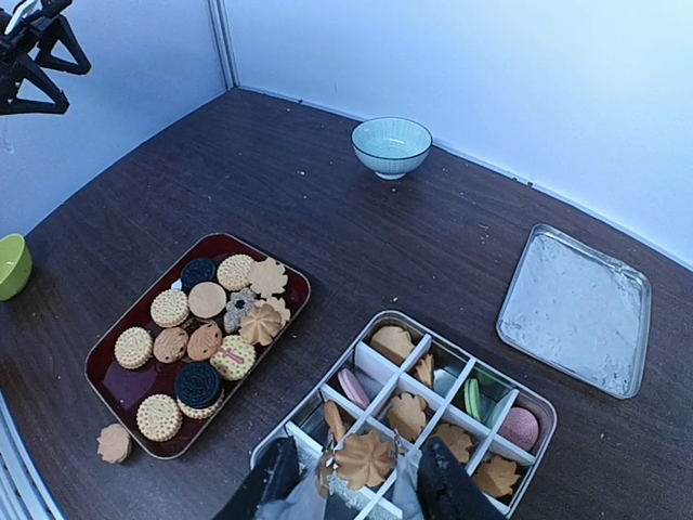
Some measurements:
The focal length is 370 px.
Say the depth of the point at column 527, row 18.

37.4 centimetres

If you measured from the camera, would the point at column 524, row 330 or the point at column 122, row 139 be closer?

the point at column 524, row 330

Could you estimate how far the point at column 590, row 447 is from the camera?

27.0 centimetres

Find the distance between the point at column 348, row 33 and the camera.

55.0 centimetres

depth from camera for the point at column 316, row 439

28.5 centimetres

